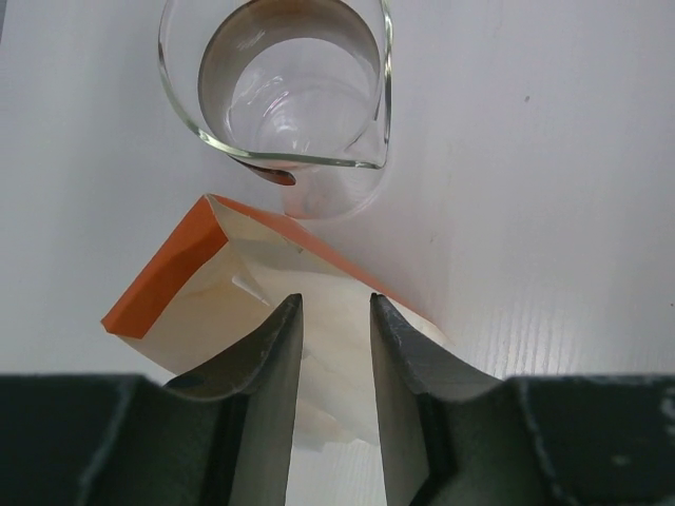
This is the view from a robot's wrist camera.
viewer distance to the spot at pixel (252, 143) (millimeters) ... 254
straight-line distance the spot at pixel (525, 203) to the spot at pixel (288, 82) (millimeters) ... 162
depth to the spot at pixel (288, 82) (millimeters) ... 253
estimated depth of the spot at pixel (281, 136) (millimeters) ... 253
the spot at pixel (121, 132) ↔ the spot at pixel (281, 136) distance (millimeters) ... 103
